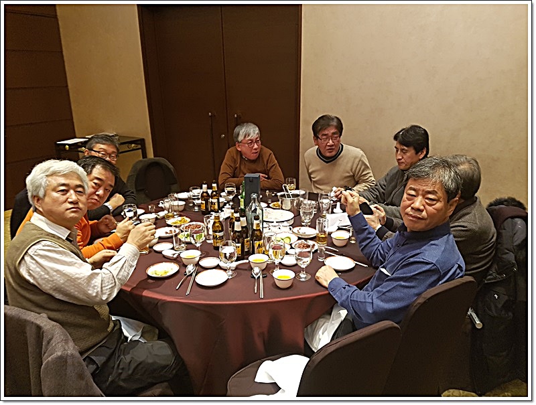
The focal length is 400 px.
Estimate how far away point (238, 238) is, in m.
1.954
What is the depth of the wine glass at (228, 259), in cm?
170.7
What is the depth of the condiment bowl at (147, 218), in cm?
254.9
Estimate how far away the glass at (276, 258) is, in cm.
184.9
